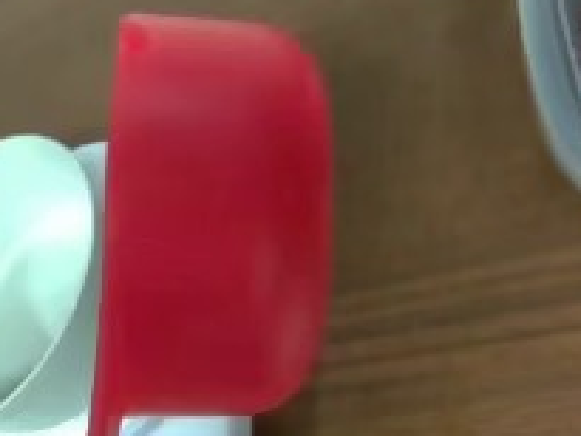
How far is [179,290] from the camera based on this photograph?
0.09 meters

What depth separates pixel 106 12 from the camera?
0.51m

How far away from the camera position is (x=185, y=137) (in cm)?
9.3

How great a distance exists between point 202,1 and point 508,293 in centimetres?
22.9

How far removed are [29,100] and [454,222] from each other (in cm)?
27.5

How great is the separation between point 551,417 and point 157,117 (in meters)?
0.23

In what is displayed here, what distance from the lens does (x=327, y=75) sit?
402 millimetres

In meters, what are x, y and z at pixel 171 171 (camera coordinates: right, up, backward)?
(-0.012, 0.005, -0.092)

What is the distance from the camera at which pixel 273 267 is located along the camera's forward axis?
0.312 feet

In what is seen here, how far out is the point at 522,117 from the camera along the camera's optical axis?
34.5 cm

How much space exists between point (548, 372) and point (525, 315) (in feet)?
0.07

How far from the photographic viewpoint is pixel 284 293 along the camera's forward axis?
0.10 metres

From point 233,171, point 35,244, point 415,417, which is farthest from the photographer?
point 35,244

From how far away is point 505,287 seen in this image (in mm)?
321

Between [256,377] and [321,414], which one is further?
[321,414]

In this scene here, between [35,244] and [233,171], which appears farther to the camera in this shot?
[35,244]

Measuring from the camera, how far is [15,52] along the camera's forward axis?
0.54 m

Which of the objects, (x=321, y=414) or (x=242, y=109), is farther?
(x=321, y=414)

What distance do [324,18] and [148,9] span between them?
11.5 centimetres

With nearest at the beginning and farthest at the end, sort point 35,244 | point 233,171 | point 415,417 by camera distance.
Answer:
point 233,171 → point 415,417 → point 35,244

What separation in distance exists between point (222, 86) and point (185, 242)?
0.057ft

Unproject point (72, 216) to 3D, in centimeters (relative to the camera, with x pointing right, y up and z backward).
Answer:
(-9.1, 0.1, -37.5)

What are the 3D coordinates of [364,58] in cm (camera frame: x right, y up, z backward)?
(2.9, 6.7, -39.5)
